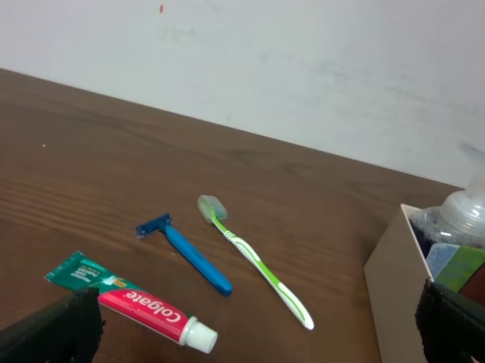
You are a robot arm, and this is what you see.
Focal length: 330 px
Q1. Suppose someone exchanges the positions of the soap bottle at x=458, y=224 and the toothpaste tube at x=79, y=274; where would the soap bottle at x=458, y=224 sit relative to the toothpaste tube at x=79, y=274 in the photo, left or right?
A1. Left

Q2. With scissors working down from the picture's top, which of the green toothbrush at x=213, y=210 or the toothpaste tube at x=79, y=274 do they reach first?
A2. The green toothbrush

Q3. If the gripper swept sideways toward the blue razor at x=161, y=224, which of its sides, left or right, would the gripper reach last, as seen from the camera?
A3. Left

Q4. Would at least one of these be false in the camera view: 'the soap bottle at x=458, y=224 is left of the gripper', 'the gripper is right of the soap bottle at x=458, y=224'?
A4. Yes

